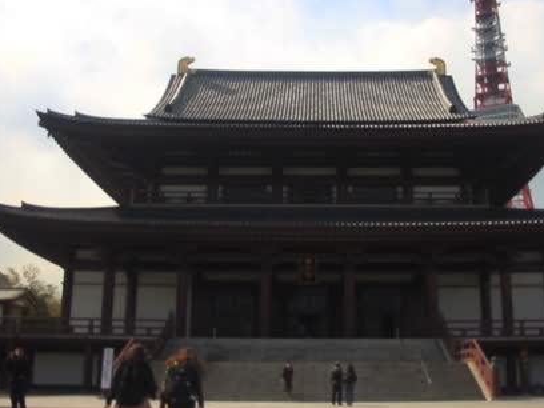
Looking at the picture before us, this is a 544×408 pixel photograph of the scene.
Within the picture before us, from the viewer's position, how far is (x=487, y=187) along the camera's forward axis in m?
32.2

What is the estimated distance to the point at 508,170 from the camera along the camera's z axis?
32748 millimetres

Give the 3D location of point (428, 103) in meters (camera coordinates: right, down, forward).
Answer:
(8.71, -5.61, 37.59)

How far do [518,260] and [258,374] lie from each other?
13.4m

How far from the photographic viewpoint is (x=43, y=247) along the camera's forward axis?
1294 inches

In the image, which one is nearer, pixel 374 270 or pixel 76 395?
pixel 76 395

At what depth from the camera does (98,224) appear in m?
27.9

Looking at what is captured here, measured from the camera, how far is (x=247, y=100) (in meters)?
38.9

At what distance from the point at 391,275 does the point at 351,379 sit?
11.3 meters

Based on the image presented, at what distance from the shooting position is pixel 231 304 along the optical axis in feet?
105

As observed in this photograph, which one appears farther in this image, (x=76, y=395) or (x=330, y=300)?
(x=330, y=300)

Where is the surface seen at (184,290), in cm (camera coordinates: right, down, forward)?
(-370, 365, 2935)

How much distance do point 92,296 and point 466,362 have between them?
54.6 feet

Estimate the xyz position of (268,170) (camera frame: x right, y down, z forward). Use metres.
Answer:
(-0.15, -1.63, 32.76)

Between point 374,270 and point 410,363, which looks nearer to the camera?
point 410,363

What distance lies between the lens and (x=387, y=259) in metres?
30.6

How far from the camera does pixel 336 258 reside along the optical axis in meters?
29.9

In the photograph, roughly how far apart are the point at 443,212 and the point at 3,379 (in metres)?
20.5

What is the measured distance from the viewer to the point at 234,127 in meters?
30.5

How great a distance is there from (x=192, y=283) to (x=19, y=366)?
1702 cm

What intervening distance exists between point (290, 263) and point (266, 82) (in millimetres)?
14731
